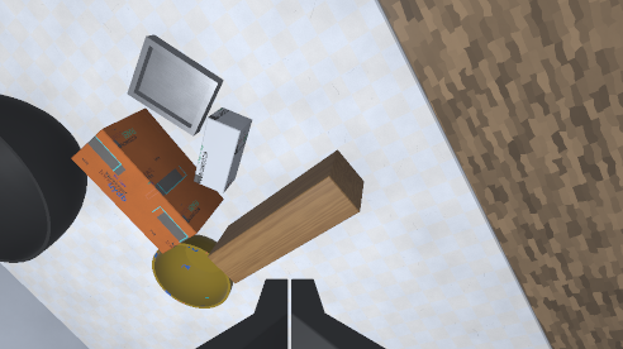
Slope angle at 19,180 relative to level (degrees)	46
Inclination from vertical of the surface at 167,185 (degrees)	0
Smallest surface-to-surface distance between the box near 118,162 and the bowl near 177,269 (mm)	5
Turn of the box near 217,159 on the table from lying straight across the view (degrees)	70
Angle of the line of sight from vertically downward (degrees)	29
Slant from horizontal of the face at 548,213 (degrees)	0
